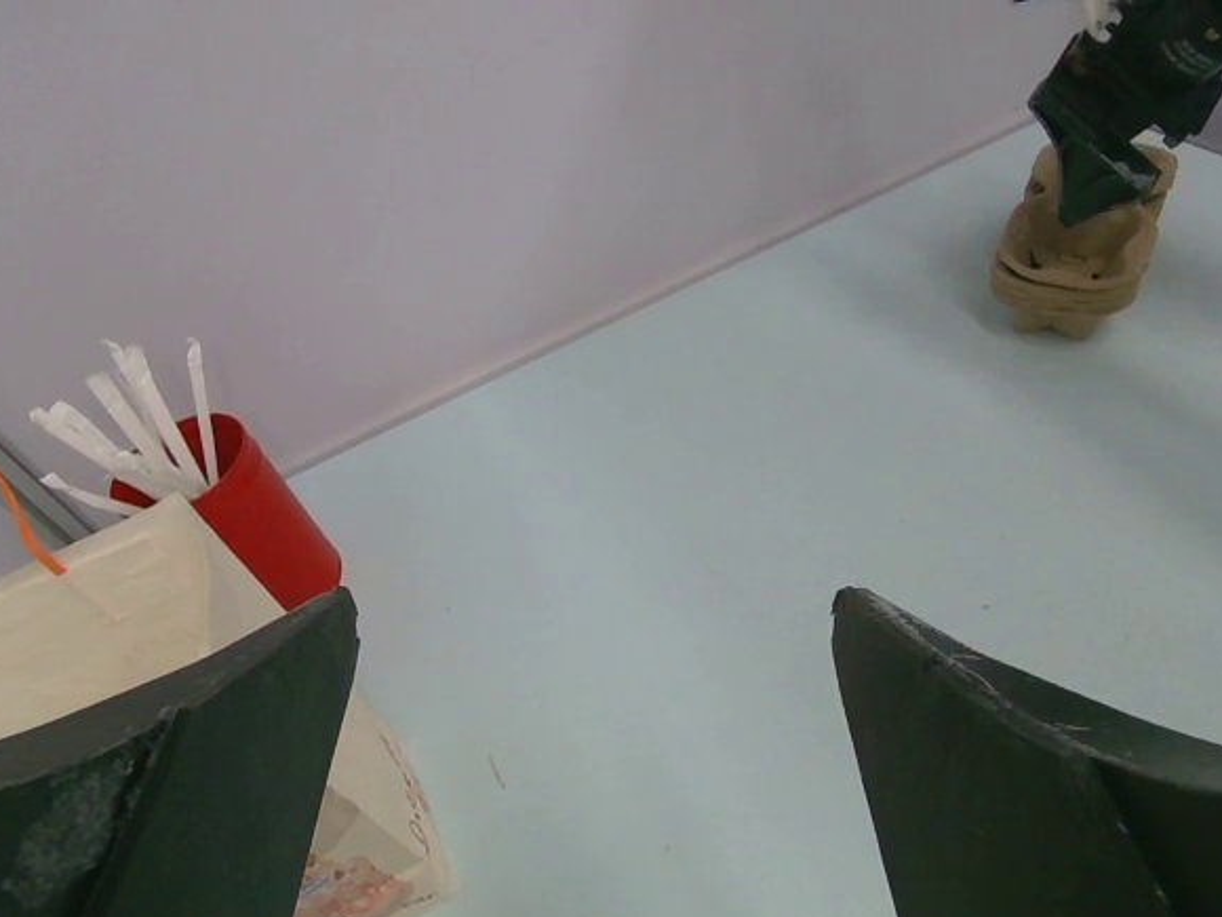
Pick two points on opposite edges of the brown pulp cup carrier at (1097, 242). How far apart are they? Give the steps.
Physical span ~ 10.7 cm
Edge pixels: (1012, 214), (1150, 260)
Span in the image = sqrt((1150 - 1012)**2 + (260 - 214)**2) = 145 px
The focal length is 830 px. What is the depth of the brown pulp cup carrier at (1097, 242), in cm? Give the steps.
Distance = focal length * physical span / span in the image = 830 * 10.7 / 145 = 61.2 cm
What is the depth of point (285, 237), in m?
0.675
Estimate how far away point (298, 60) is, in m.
0.604
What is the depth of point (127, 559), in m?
0.369
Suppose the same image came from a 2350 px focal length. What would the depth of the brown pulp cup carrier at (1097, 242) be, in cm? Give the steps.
Distance = focal length * physical span / span in the image = 2350 * 10.7 / 145 = 173.4 cm
